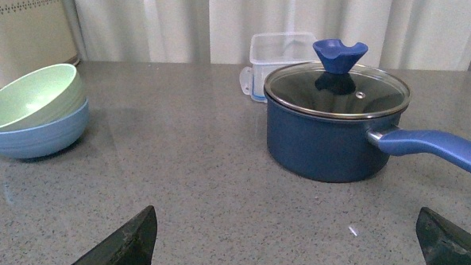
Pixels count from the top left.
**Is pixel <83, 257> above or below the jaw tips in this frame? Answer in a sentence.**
Pixel <83, 257> appears below the jaw tips in the frame.

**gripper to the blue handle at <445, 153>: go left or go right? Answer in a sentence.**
Relative to the end effector, the blue handle at <445, 153> falls on the right.

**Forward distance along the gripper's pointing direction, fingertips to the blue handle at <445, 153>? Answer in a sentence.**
Along the tool axis, the blue handle at <445, 153> sits beyond the tool tip by 14.0 centimetres.

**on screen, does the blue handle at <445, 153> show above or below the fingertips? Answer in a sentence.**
The blue handle at <445, 153> appears above the fingertips in the photo.

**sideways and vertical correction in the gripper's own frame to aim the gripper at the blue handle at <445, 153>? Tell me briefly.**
Shift 14.5 centimetres to the right and 6.3 centimetres down.

